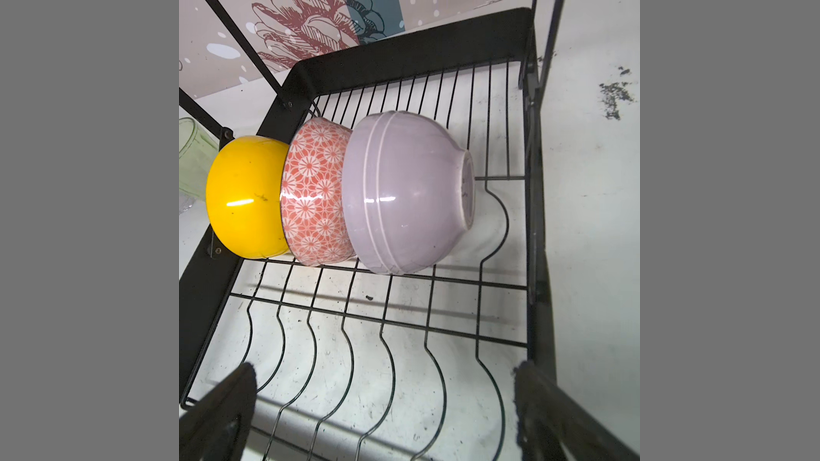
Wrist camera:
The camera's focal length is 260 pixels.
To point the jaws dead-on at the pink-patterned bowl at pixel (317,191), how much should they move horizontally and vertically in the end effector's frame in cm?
4.3 left, 3.0 up
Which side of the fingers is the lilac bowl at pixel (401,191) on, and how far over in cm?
1.1 right
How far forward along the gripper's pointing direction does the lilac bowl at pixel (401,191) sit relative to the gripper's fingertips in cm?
7.9
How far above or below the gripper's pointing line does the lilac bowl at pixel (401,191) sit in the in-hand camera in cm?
3.8 up
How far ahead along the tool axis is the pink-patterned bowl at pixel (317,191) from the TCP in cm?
10.1
